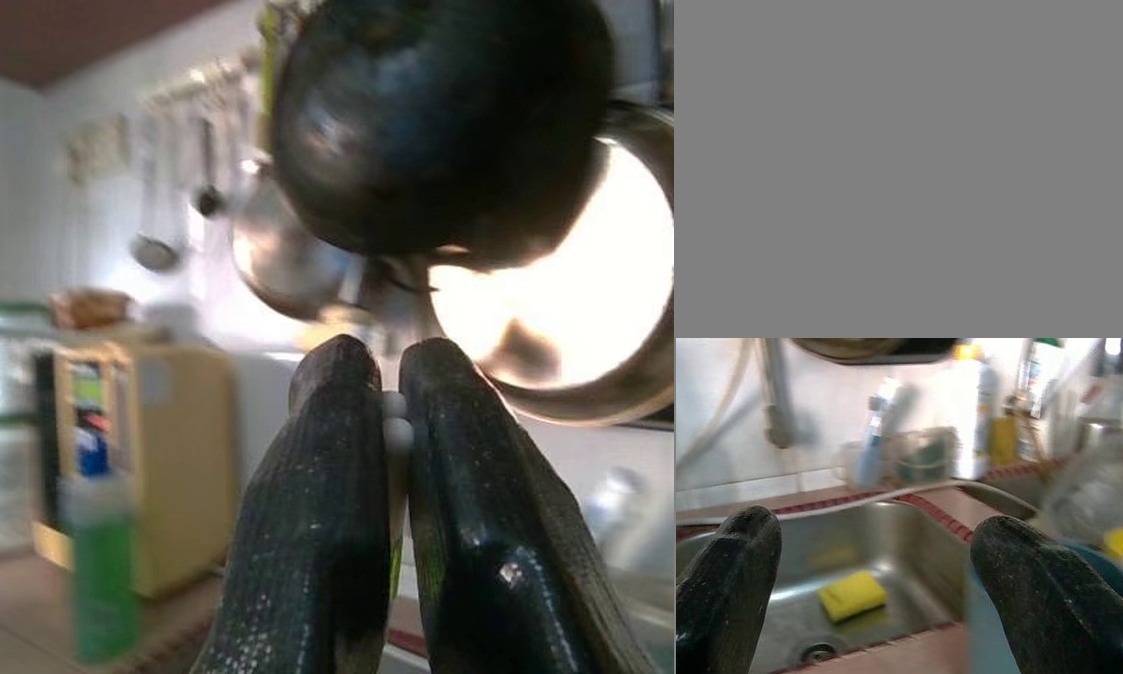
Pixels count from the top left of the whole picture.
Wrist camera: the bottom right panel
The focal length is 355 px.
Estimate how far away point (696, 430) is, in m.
0.56
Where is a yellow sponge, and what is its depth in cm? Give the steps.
Position in the image: (852, 594)
Opposite edges: (823, 608), (880, 585)
Size in pixels = √((880 - 823)² + (608 - 585)²) = 61 px
Physical size ≈ 9.9 cm
Distance from the camera = focal length × physical size / size in pixels = 355 × 9.9 / 61 = 57.6 cm
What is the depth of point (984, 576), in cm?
9.7
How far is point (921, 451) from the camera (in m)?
0.56
